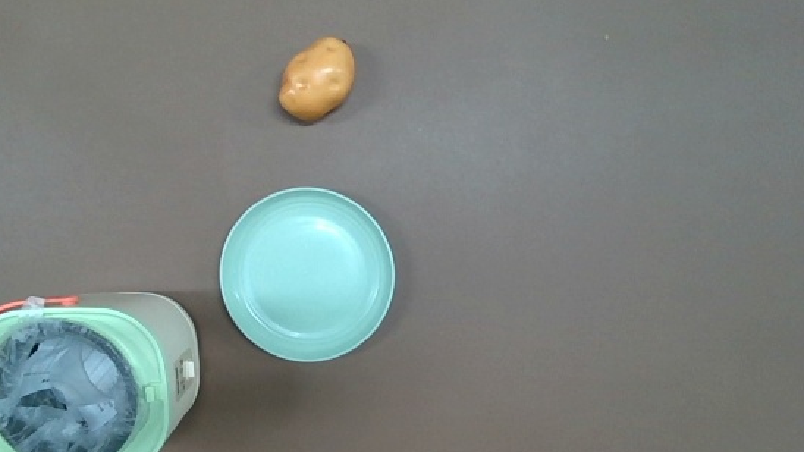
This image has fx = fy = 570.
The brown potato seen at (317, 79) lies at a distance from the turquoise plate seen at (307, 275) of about 21.4 cm.
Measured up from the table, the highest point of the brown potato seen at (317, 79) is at 4.7 cm.
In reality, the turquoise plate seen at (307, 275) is 19.8 cm wide.
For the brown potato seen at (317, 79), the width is 9.2 cm.
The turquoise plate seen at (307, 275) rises 1.7 cm from the table.
